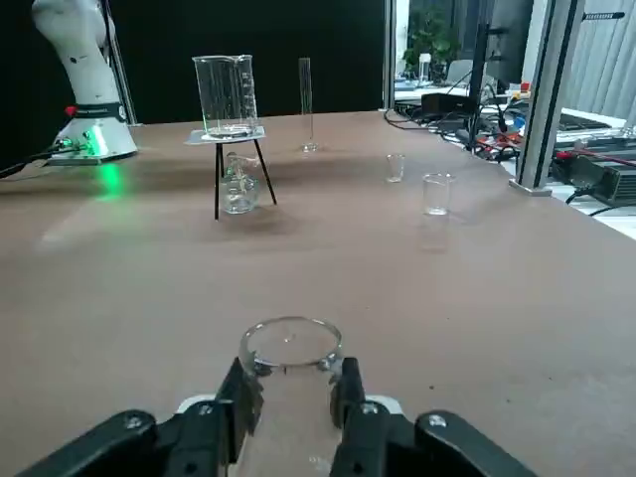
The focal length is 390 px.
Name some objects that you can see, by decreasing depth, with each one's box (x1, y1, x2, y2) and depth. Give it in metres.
- small clear glass cup: [387, 154, 404, 183]; 0.809 m
- small clear glass cup: [422, 173, 455, 216]; 0.610 m

